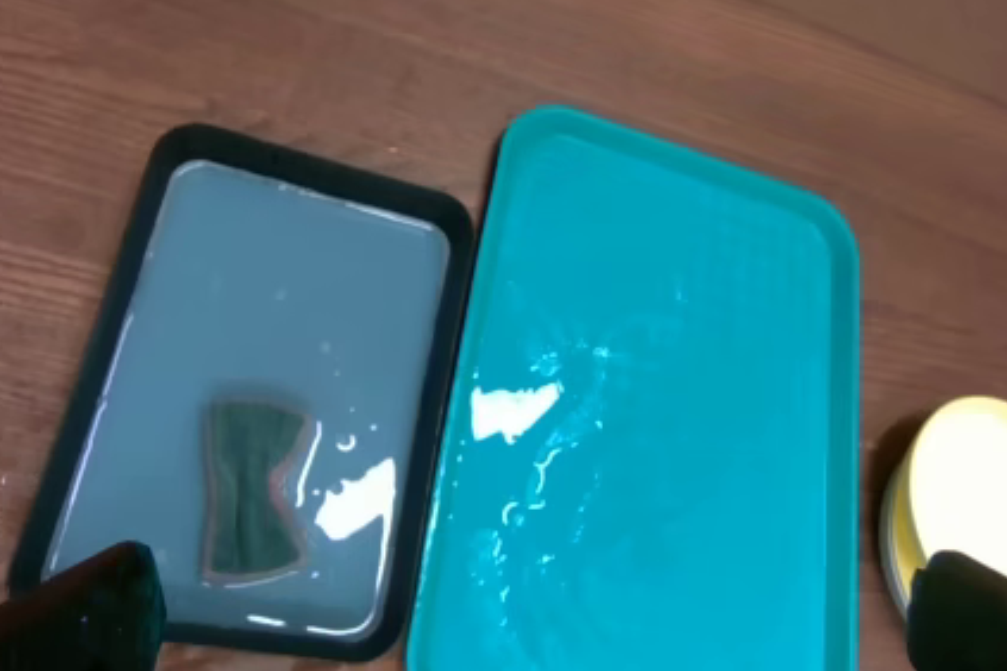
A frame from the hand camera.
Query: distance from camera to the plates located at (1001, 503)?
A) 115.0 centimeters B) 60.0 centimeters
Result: B) 60.0 centimeters
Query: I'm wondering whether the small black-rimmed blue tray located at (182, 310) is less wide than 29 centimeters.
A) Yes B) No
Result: A) Yes
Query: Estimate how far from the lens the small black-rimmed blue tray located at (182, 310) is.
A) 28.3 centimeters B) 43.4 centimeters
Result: B) 43.4 centimeters
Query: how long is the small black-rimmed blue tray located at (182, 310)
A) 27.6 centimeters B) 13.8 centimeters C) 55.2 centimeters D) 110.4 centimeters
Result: A) 27.6 centimeters
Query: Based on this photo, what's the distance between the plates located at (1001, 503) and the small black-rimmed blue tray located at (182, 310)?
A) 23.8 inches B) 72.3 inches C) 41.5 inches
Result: A) 23.8 inches
